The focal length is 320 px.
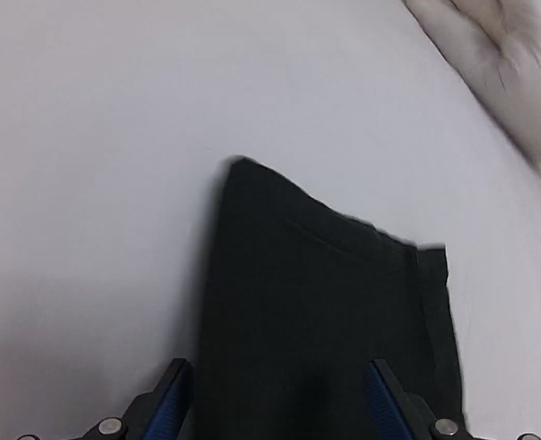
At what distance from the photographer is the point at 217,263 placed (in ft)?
0.468

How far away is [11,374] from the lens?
0.293ft

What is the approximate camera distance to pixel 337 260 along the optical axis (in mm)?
175

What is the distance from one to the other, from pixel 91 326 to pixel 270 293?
3.25 inches

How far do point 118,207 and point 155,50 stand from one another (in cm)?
13.0

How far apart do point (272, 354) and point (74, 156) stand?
0.458 ft

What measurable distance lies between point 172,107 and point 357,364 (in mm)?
184

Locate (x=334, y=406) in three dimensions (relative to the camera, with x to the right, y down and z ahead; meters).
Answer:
(0.033, 0.093, 0.140)

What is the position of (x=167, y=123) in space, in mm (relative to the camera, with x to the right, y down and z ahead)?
(-59, -58, 177)

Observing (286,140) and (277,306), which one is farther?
(286,140)

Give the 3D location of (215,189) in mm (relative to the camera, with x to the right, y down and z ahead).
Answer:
(-29, -17, 171)

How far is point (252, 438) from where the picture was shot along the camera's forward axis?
0.383 feet

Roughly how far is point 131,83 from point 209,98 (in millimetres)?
52

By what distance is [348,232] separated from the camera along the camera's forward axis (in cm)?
18.5

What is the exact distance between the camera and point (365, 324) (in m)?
0.168

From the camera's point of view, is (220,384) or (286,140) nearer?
(220,384)

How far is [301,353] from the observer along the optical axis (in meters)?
0.142

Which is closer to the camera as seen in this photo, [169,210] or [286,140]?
[169,210]

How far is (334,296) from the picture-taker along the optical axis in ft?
0.540

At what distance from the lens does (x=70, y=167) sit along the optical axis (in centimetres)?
13.9
